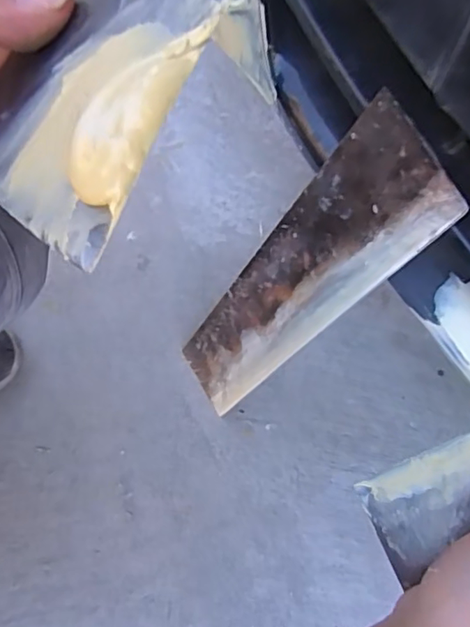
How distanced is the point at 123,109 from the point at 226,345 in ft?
1.40

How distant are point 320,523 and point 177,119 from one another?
523 millimetres

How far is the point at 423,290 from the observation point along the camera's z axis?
381 mm

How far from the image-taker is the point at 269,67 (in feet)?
1.40

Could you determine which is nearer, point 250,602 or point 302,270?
point 302,270

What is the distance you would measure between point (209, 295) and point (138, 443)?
0.19 metres

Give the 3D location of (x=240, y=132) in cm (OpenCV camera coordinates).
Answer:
(0.7, -22.5, 73.0)

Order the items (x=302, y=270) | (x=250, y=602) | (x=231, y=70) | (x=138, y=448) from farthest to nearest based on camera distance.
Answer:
(x=231, y=70) > (x=138, y=448) > (x=250, y=602) > (x=302, y=270)

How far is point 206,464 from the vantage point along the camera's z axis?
576 millimetres

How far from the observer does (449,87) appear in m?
0.26

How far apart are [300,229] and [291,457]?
0.906 ft

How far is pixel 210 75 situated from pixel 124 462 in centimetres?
50.4

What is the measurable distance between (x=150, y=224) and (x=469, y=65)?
0.48 m

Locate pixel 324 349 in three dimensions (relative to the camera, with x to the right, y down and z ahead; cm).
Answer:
(10.4, 4.6, 63.1)

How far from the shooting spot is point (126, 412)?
0.59 m

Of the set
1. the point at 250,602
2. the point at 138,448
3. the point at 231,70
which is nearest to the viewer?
the point at 250,602

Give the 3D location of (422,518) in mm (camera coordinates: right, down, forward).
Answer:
(121, 135, 337)

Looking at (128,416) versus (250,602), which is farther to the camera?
(128,416)

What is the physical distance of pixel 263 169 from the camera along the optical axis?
2.327ft

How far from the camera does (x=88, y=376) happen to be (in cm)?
60.9

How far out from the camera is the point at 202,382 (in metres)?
0.60

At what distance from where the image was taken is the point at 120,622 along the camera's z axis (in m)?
0.51
